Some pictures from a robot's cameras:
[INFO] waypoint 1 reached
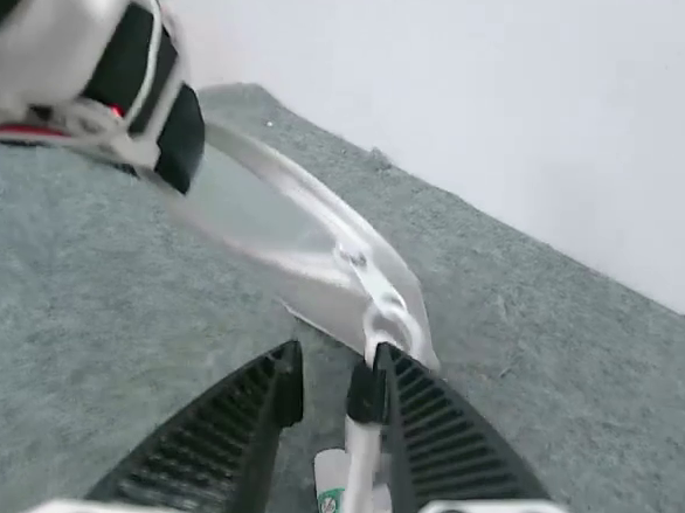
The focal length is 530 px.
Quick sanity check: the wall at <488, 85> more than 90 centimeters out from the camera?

no

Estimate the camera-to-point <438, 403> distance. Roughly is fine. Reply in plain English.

Around 10 centimeters.

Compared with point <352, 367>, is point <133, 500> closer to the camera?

yes

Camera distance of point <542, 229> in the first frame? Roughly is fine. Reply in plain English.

48 centimeters.

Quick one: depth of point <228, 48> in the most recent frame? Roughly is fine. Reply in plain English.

I'd say 70 centimeters.

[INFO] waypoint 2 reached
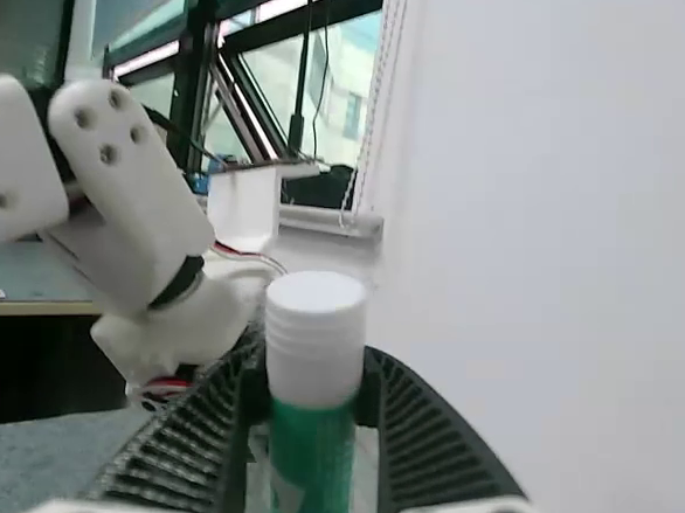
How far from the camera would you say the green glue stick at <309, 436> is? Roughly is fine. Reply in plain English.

Around 11 centimeters.

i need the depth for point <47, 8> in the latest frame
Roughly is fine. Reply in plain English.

Roughly 200 centimeters from the viewpoint.

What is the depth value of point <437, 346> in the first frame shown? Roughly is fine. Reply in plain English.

It's 38 centimeters away.

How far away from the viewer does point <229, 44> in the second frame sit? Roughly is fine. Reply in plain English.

141 centimeters from the camera.

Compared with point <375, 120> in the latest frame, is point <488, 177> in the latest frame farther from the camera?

no

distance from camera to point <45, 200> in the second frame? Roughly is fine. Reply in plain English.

Estimated at 13 centimeters.

